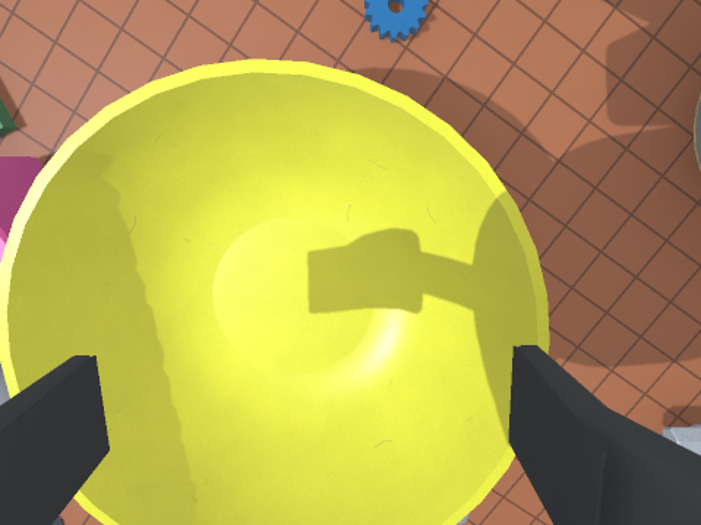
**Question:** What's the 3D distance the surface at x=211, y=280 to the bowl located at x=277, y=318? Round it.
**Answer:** 3 centimeters

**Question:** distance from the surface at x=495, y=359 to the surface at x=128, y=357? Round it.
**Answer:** 12 centimeters

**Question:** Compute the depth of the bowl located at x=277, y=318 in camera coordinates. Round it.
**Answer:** 16 centimeters

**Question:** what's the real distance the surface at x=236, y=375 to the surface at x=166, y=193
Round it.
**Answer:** 7 centimeters

